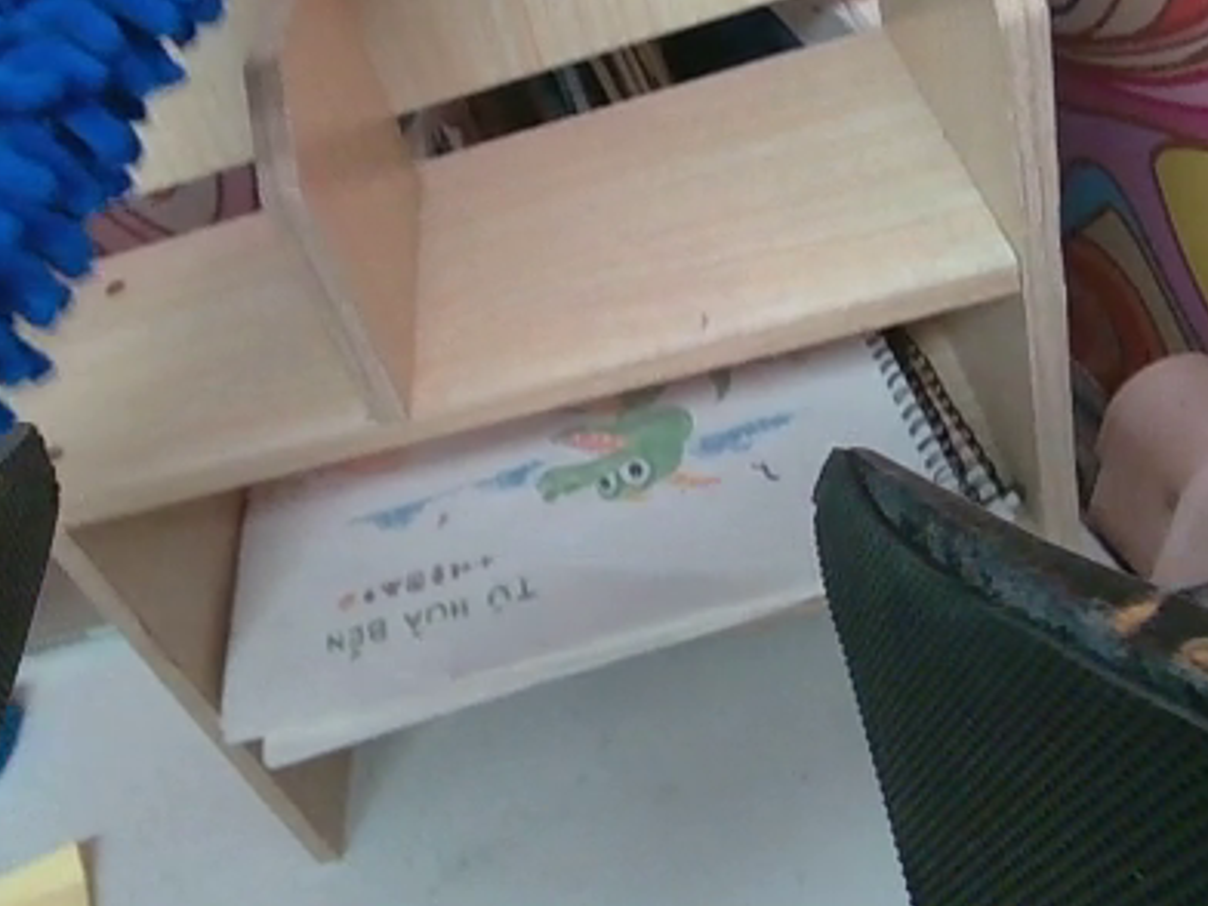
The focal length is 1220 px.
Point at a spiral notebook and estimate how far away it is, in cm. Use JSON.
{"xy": [432, 580], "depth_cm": 47.3}
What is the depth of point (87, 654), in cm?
70.4
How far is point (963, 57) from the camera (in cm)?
33.8
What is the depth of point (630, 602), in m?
0.434
